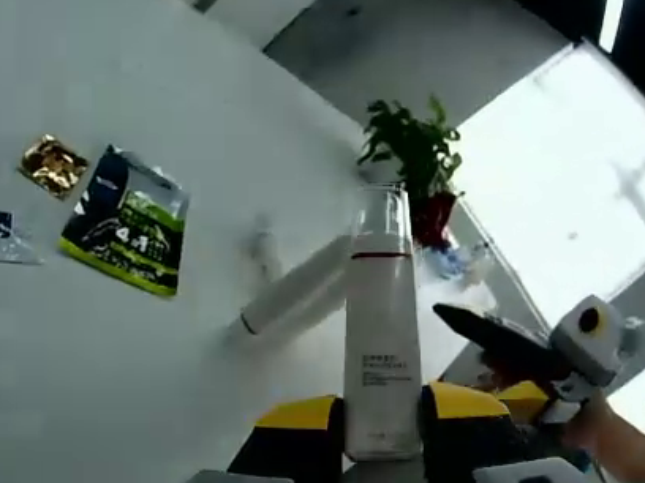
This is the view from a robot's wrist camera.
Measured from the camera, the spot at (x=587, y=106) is 6 ft away.
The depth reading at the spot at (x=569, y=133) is 6 ft.
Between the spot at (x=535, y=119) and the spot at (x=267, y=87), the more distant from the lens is the spot at (x=535, y=119).
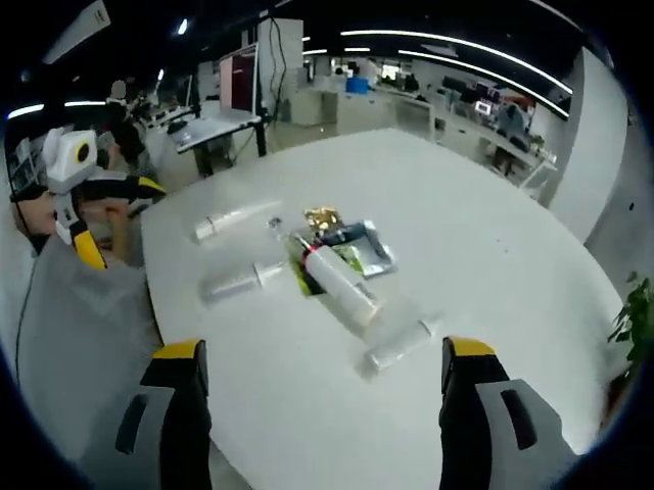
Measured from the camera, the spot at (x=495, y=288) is 1 ft away.
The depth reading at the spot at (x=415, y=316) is 1 ft.
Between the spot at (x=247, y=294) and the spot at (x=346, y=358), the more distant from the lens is the spot at (x=247, y=294).
